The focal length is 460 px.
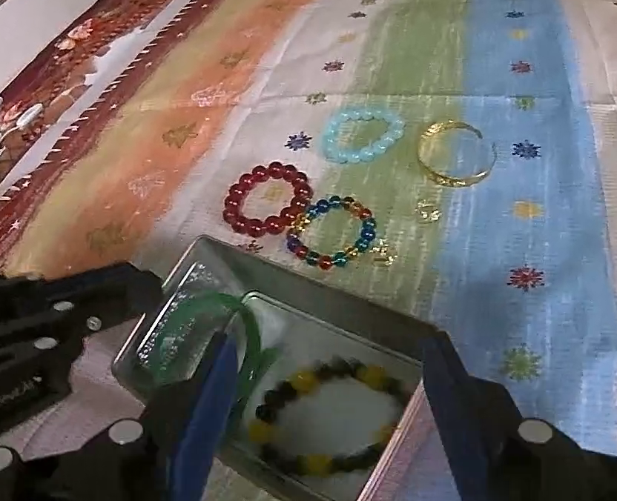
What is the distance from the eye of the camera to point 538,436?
7.2cm

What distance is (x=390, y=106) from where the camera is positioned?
386 millimetres

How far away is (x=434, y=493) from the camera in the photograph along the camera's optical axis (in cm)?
19.8

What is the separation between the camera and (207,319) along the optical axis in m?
0.260

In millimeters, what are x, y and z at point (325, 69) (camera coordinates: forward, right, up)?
(447, 17, 188)

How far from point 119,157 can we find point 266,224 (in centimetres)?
21.7

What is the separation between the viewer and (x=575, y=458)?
0.065 metres

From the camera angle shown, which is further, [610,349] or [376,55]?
[376,55]

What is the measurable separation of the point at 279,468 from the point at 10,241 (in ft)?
1.221

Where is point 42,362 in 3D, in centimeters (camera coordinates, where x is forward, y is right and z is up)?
(11.2, -7.7, -3.3)

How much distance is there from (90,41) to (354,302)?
2.634ft

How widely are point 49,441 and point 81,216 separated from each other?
23.8 centimetres

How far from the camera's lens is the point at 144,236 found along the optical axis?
35.6 centimetres

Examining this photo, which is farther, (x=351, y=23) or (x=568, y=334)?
(x=351, y=23)

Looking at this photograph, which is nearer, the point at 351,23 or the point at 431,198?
the point at 431,198

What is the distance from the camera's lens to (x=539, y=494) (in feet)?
0.191

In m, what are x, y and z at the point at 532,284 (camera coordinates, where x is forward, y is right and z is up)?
(0.248, 0.133, -0.021)

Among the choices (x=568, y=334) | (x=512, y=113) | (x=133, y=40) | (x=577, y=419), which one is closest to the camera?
(x=577, y=419)

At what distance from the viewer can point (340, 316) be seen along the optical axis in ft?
0.789

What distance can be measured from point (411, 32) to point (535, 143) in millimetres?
219

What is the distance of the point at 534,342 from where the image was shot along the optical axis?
224mm

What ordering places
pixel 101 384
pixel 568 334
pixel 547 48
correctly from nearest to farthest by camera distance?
1. pixel 568 334
2. pixel 101 384
3. pixel 547 48

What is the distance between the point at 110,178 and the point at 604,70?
0.499 metres
